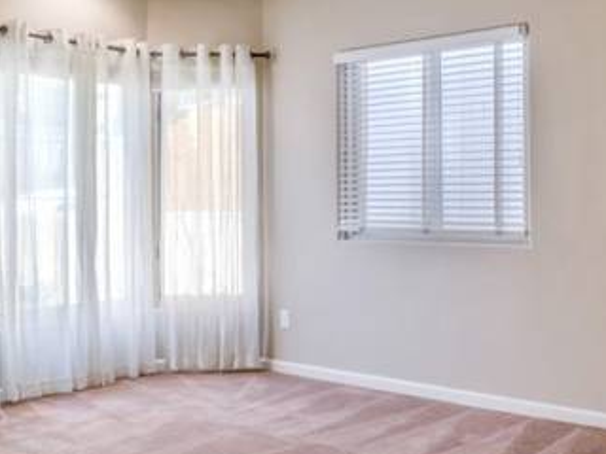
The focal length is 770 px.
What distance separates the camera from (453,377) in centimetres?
465

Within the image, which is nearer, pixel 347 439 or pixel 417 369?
pixel 347 439

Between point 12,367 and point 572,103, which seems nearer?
point 572,103

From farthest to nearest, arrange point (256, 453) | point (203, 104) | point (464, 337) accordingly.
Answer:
point (203, 104) > point (464, 337) > point (256, 453)

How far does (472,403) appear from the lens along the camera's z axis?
4557 mm

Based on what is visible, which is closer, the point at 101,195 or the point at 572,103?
the point at 572,103

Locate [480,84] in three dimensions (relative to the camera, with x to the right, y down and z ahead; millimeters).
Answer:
(1047, -843, 4452)

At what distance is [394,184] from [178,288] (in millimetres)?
1715

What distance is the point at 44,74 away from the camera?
16.2 feet

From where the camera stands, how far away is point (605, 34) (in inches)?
157

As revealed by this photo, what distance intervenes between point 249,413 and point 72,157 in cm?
198

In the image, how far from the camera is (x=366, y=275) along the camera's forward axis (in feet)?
16.6

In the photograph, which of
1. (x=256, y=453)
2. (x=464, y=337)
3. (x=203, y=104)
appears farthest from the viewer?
(x=203, y=104)

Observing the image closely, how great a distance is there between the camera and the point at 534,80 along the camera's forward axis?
13.9 ft

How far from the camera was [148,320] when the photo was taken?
5451 millimetres

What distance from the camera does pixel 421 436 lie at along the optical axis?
404 centimetres

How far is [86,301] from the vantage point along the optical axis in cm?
516

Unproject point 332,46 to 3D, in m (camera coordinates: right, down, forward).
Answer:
(0.21, -1.23, 5.20)

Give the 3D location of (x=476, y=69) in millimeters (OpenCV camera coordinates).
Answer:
(1029, -935, 4466)

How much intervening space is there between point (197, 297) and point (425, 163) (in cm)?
190

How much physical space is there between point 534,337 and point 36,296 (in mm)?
3021

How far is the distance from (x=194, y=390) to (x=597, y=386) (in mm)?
2470

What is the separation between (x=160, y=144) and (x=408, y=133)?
1.78 m
